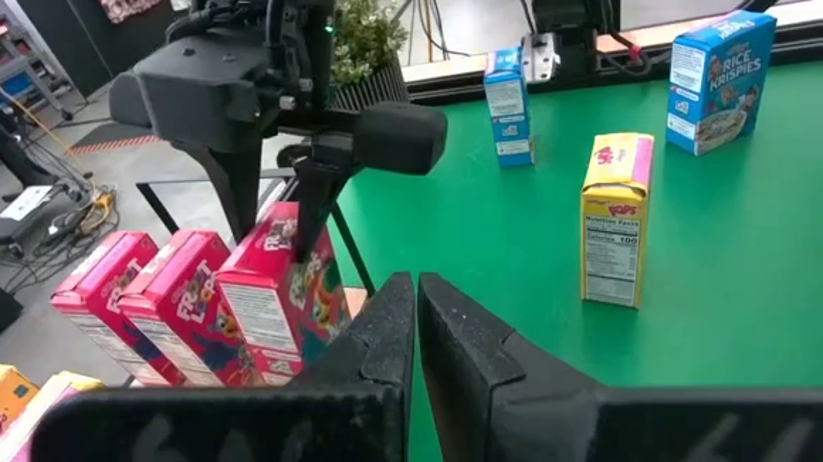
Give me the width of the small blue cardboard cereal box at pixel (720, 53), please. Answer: Roughly 3.4 inches
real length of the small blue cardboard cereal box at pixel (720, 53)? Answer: Roughly 5.1 inches
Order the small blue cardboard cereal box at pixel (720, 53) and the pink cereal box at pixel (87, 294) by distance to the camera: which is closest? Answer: The pink cereal box
